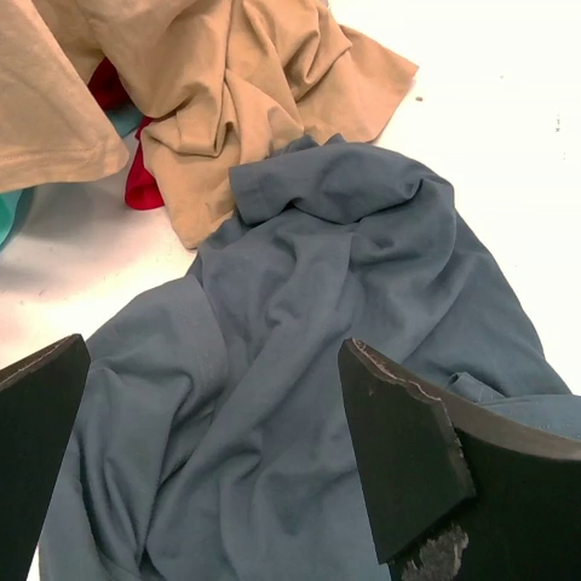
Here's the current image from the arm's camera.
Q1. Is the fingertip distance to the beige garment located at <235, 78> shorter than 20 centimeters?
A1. no

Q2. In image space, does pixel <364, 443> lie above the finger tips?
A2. no

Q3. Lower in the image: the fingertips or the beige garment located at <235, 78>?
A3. the fingertips

